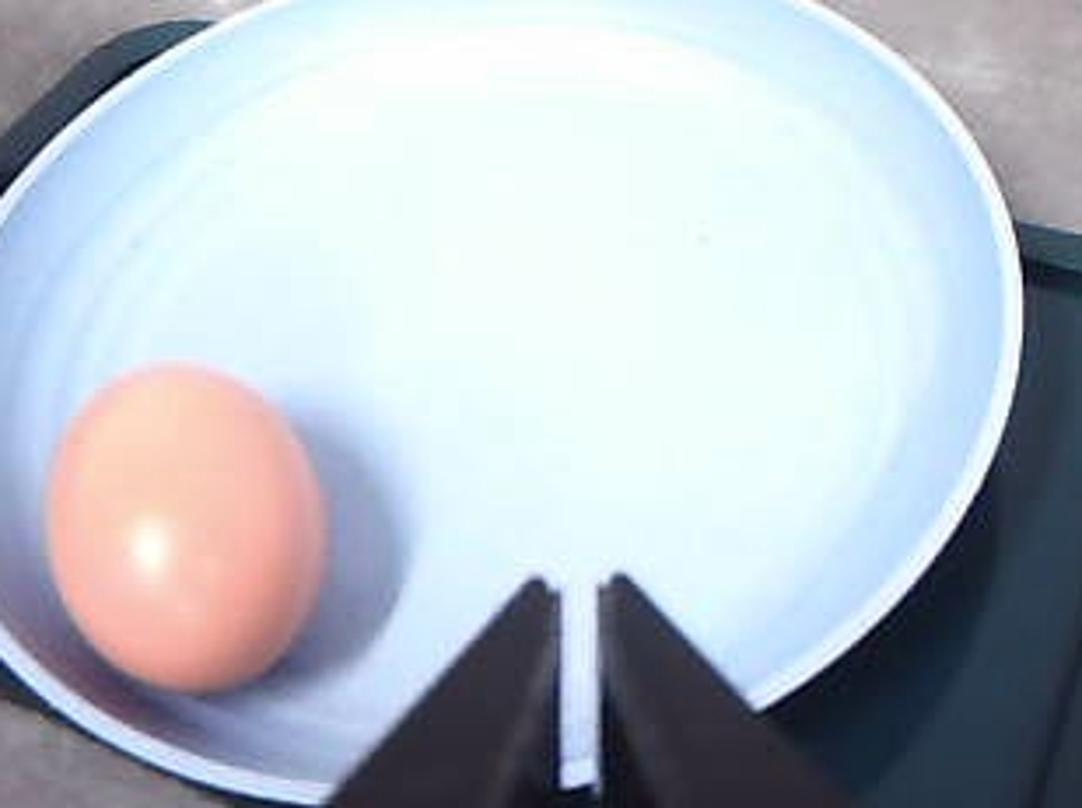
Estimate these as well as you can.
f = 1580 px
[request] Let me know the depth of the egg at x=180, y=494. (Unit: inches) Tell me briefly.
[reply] Its depth is about 9.5 in.
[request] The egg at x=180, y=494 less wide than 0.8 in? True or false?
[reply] false
